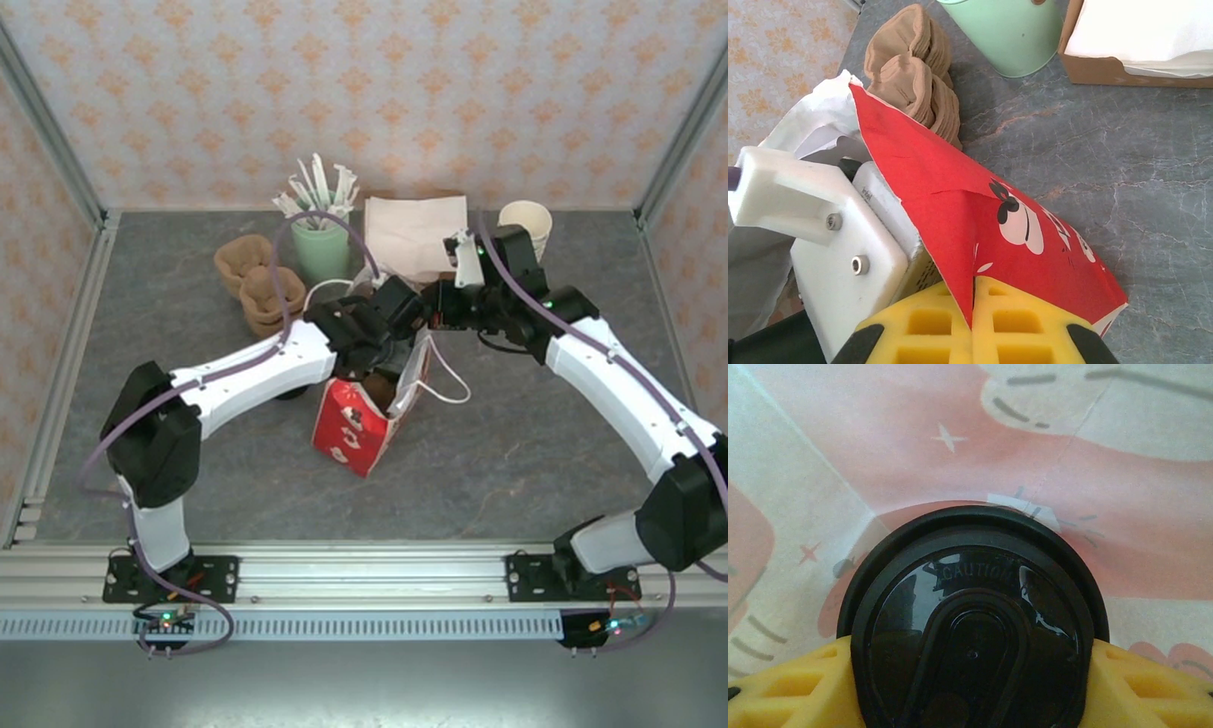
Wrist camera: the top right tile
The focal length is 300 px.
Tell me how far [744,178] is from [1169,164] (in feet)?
1.019

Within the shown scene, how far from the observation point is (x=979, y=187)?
0.098 m

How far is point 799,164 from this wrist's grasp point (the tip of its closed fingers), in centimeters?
6.9

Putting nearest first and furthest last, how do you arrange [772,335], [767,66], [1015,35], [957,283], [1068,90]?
1. [957,283]
2. [772,335]
3. [1015,35]
4. [1068,90]
5. [767,66]

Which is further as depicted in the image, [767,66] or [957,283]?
[767,66]

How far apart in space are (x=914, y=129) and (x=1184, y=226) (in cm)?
26.2

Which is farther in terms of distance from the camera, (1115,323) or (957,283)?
(1115,323)

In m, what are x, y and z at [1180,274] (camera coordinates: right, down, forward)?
(0.175, 0.080, 0.247)

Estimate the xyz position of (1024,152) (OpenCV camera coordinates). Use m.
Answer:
(0.061, -0.033, 0.354)

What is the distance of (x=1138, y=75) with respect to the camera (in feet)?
0.925

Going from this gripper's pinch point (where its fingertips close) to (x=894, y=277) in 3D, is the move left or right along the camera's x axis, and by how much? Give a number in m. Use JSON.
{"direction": "left", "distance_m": 0.022}

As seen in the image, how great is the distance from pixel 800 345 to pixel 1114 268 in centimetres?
25.6

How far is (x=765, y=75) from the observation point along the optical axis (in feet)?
2.003

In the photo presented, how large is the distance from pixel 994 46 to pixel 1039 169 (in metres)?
0.150

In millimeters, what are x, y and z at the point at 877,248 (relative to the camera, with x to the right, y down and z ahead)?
(-27, 19, 82)

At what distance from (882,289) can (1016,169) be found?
0.941 feet

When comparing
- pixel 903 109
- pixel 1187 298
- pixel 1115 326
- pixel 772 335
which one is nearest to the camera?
pixel 772 335

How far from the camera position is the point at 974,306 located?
72mm

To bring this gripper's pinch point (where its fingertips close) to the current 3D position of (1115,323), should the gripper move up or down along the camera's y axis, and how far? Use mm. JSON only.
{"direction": "down", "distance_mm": 93}

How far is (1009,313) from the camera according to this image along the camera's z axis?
0.071 meters

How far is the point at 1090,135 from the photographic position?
318mm

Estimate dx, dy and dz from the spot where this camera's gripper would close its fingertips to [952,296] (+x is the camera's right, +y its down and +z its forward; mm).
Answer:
(-5, -8, -24)

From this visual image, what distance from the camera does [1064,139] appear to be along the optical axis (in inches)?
13.06

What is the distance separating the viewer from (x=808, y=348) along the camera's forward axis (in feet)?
0.372

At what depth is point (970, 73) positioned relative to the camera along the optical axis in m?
0.434

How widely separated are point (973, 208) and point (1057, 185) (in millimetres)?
247

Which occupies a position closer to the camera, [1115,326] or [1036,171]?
[1115,326]
